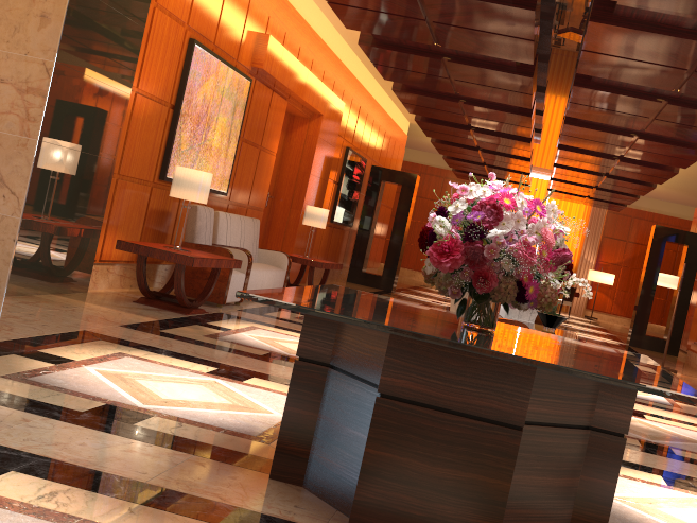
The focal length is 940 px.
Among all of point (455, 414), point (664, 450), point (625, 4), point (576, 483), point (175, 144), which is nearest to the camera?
point (455, 414)

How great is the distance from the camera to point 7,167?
7.20m

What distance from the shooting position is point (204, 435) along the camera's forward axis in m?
4.24

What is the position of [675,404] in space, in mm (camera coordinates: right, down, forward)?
(3389, 1488, 9567)

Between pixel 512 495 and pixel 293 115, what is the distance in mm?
12054

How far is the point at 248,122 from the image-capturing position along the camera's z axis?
1189cm

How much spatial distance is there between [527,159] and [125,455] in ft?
55.1

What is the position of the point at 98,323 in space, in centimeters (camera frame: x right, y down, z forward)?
(-179, 44, 687)

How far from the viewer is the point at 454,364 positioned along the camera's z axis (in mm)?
3226

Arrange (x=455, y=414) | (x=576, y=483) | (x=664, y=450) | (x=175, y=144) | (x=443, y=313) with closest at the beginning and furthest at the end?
1. (x=455, y=414)
2. (x=576, y=483)
3. (x=443, y=313)
4. (x=664, y=450)
5. (x=175, y=144)

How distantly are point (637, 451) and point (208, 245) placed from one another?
4.90 metres

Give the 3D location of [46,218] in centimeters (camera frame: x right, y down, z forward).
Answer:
(-235, -34, 751)

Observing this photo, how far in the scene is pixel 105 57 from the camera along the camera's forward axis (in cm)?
785

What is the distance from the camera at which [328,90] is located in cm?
1480

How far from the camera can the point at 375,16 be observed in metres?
9.80

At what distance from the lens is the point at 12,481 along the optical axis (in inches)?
123

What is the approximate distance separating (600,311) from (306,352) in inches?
1082

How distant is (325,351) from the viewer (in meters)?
3.72

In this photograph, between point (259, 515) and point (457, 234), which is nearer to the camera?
point (259, 515)

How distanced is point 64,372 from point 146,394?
1.52ft

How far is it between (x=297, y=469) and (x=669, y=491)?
8.02ft

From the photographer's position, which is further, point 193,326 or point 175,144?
point 175,144

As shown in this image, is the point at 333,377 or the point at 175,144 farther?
the point at 175,144
